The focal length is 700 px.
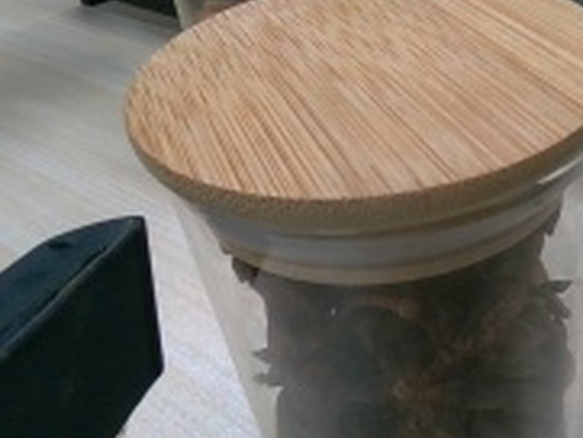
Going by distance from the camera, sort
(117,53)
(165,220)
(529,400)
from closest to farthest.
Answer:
(529,400) < (165,220) < (117,53)

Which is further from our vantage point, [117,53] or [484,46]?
[117,53]

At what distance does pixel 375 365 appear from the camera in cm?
9.0

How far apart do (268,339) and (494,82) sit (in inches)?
1.74

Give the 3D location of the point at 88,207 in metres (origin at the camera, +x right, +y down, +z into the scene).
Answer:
(-0.065, -0.004, 0.247)

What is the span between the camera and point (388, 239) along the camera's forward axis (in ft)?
0.239

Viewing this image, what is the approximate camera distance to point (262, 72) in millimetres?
93

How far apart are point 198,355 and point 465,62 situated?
12.0 cm

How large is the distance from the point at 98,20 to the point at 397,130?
0.349 metres

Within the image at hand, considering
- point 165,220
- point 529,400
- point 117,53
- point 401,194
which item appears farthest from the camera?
point 117,53

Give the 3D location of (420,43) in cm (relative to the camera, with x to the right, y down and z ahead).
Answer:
(1.7, -2.4, 9.2)

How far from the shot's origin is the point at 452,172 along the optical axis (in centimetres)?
6.8

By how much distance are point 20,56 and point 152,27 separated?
0.208ft

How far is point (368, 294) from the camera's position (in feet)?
0.265

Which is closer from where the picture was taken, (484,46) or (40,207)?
(484,46)

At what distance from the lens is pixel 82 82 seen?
0.331 metres

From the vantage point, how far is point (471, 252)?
7.6cm

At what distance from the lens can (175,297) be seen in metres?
0.203

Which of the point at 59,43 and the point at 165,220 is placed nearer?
the point at 165,220

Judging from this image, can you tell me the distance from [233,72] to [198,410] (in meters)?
0.100

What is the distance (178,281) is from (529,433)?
0.123 metres

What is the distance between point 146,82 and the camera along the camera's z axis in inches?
3.75

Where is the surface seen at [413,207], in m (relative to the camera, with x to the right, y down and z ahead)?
(0.012, -0.001, 0.068)
